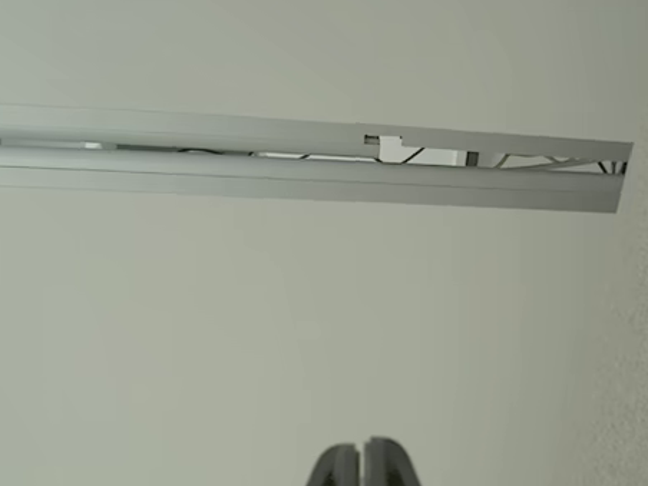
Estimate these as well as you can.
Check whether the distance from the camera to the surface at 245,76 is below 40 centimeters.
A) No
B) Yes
A
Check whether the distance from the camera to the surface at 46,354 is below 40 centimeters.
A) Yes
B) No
B
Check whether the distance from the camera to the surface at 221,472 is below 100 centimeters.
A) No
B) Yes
B
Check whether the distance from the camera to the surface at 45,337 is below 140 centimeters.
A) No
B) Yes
B
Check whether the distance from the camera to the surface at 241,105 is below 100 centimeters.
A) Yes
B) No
A
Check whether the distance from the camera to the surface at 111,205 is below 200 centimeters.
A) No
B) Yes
B
